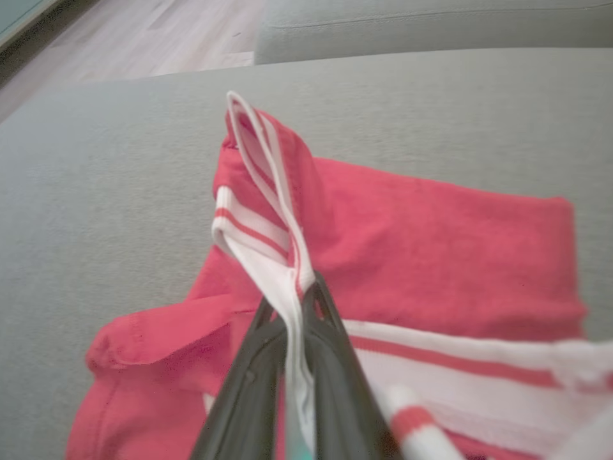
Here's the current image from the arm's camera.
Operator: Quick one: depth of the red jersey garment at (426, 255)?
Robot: 18.6 cm
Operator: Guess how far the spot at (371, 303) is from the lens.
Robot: 17.4 cm
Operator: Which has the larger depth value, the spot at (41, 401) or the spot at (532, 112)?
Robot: The spot at (532, 112)
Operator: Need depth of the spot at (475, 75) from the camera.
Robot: 30.0 cm
